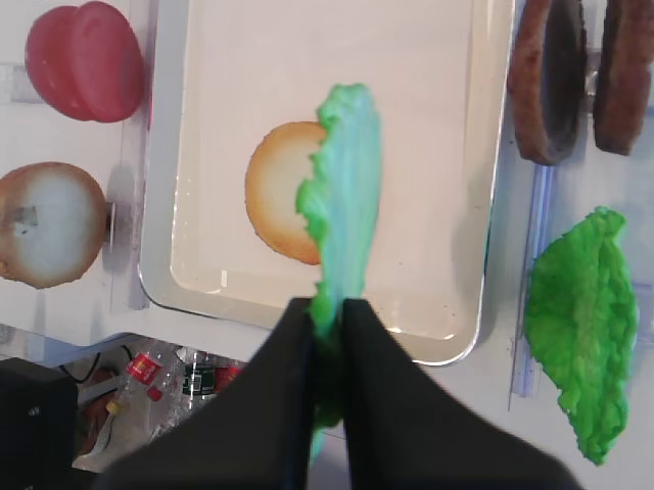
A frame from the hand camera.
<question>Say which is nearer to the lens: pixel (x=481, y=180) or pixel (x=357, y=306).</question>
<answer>pixel (x=357, y=306)</answer>
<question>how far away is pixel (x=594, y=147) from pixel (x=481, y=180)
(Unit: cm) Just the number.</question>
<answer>6.3</answer>
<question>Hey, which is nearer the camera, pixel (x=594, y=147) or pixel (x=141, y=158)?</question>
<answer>pixel (x=594, y=147)</answer>
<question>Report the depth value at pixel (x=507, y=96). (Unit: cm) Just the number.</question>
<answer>29.9</answer>
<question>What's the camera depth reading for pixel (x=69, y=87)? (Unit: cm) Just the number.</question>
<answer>33.6</answer>
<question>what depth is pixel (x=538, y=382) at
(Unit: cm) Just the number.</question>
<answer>29.8</answer>
